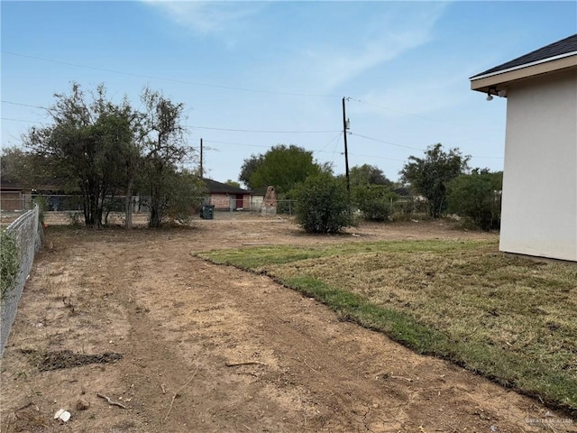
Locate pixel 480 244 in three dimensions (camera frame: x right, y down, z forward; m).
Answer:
(4.51, 0.64, 9.53)

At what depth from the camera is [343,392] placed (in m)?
3.02

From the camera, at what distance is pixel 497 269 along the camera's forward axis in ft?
19.6

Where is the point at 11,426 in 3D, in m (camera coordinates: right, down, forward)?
(-1.71, 1.30, 2.51)

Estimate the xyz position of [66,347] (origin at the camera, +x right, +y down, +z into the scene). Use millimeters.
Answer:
(-2101, 1240, 3846)

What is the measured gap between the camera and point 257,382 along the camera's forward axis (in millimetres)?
3195

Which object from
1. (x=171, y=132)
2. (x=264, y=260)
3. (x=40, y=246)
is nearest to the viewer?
(x=264, y=260)

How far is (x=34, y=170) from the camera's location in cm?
1545

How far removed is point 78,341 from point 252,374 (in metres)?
1.93

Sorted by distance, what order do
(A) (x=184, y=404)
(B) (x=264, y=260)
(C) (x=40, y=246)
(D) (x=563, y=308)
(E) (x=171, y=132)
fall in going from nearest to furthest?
(A) (x=184, y=404)
(D) (x=563, y=308)
(B) (x=264, y=260)
(C) (x=40, y=246)
(E) (x=171, y=132)

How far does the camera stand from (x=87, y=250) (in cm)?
1116

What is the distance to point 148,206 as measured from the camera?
59.4 feet

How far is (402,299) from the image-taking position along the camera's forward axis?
5027 millimetres

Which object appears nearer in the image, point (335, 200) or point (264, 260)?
point (264, 260)

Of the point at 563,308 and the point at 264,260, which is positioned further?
the point at 264,260

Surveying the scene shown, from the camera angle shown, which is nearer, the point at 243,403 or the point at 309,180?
the point at 243,403

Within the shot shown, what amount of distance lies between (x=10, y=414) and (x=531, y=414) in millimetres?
3415

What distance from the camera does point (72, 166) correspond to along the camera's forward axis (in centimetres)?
1569

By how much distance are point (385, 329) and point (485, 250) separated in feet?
13.6

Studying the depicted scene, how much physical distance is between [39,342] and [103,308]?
1.31 metres

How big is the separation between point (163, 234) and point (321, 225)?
21.5 ft

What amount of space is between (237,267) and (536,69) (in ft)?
20.0

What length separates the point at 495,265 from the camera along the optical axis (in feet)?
20.2
